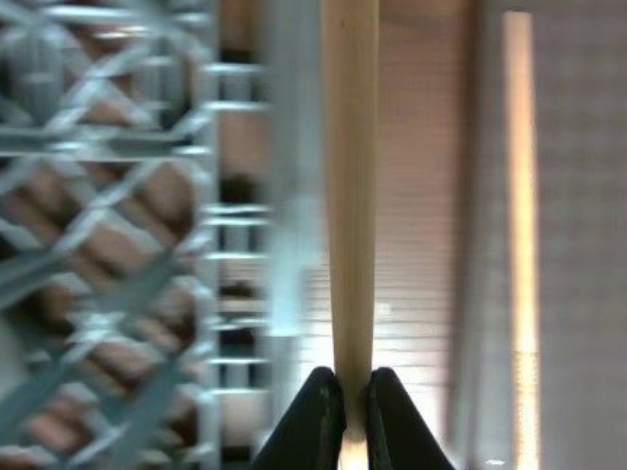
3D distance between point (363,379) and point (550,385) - 21.0 centimetres
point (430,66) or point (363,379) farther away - point (430,66)
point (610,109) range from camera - 22.3 centimetres
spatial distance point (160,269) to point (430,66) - 15.9 centimetres
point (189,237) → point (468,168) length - 13.9 centimetres
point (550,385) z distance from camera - 24.9 centimetres
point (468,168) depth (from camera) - 22.8 centimetres
